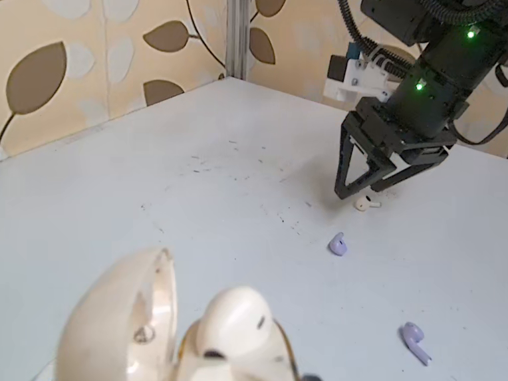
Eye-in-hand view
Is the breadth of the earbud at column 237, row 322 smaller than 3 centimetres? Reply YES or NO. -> YES.
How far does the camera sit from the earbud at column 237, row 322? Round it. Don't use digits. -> Nine centimetres.
